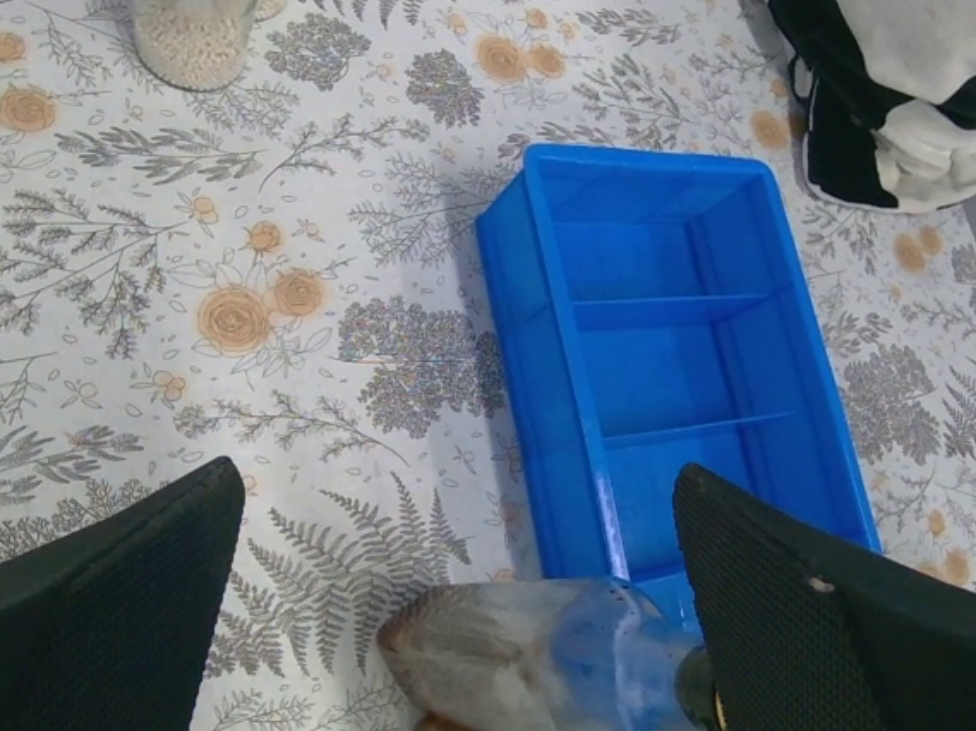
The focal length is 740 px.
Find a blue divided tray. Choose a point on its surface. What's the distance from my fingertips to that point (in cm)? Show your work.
Where the fingertips would meet: pixel (459, 471), depth ≈ 14.9 cm
Blue divided tray: pixel (666, 362), depth ≈ 52.8 cm
Forward = object depth - fingertip depth = 52.8 - 14.9 = 37.9 cm
Right of the fingertips ≈ 14.2 cm
Down from the fingertips ≈ -3.0 cm
Straight-line distance = sqrt(forward^2 + right^2 + down^2) = sqrt(37.9^2 + 14.2^2 + (-3.0)^2) = 40.6 cm
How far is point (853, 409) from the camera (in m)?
0.600
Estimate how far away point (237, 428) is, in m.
0.403
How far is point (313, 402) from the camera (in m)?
0.423
